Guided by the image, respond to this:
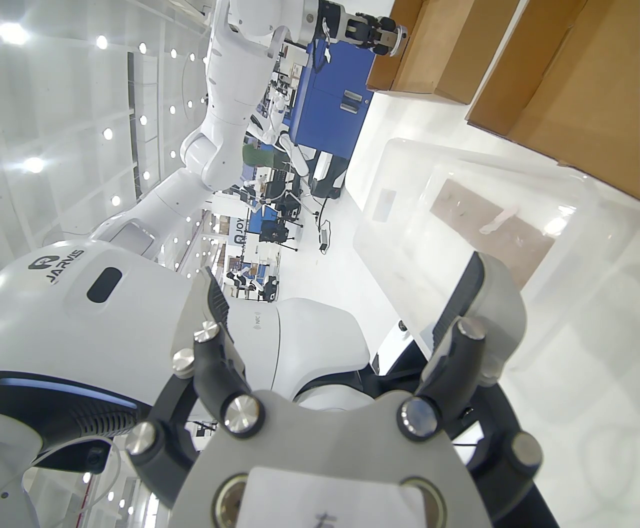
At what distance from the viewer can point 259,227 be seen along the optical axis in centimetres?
392.3

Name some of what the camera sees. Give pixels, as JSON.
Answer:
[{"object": "clear plastic bin", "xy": [395, 165]}]

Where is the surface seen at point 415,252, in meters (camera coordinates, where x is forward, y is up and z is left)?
(0.420, -0.003, -0.151)

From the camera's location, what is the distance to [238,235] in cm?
452.2

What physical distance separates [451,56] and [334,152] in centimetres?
120.8

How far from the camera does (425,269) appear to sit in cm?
39.2

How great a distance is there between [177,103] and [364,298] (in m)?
6.060

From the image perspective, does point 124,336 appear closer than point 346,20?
Yes

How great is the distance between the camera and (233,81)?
0.396m

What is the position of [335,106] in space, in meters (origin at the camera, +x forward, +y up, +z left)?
(1.339, 0.814, -0.035)

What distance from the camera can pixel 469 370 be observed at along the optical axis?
0.211 ft

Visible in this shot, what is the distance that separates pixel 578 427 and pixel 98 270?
1.873 feet

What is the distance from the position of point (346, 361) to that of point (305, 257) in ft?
10.159

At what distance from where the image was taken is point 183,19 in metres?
4.446

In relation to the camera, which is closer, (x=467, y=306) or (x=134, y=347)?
(x=467, y=306)

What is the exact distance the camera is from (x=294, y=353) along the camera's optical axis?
1.381ft

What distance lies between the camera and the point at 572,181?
0.740 ft

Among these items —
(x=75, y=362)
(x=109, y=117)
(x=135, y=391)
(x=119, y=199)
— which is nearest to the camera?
(x=75, y=362)
